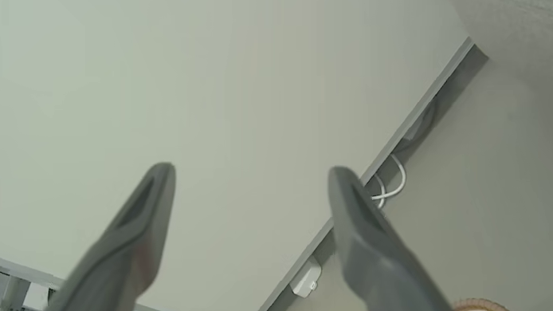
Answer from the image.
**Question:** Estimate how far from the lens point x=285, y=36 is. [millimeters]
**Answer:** 689

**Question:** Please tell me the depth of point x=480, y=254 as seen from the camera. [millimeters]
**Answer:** 619

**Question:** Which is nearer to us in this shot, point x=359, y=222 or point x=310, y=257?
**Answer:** point x=359, y=222

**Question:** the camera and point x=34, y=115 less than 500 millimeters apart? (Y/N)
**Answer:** N

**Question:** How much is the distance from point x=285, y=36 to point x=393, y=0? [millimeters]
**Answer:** 195

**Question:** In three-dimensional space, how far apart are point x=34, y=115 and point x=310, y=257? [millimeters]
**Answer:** 707

